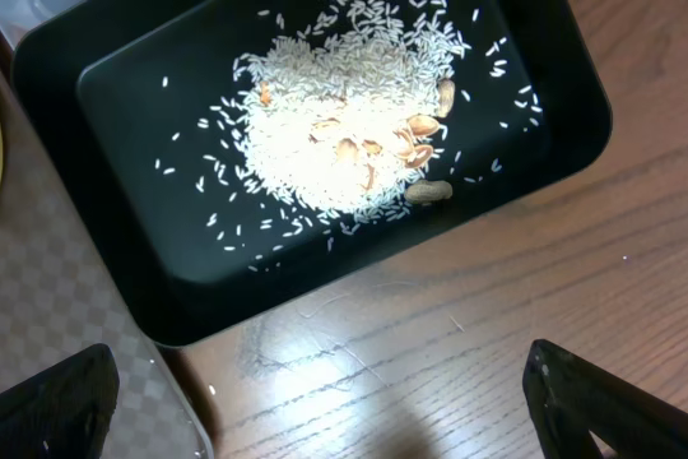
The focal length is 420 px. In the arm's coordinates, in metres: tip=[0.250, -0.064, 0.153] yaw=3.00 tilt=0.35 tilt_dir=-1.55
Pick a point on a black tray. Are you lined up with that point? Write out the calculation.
Black tray: pixel (193, 292)
Where the gripper would land: (328, 265)
Gap right in the picture: about -0.088 m
Gap up in the picture: about -0.023 m
Picture right, in the arm's axes = (cos(yaw), sin(yaw)) = (cos(3.00), sin(3.00)) = (-0.990, 0.141)
Picture up, in the arm's axes = (-sin(yaw), cos(yaw)) = (-0.141, -0.990)
Move = gap right * picture right + gap up * picture up = -0.088 * (-0.990, 0.141) + (-0.023) * (-0.141, -0.990) = (0.090, 0.010) m
Goal = tip + move = (0.250, -0.064) + (0.090, 0.010) = (0.340, -0.054) m
Distance to move = sqrt(0.090^2 + 0.010^2) = 0.091 m
Lined up (within 0.02 m)? 0.091 >= 0.02, so no
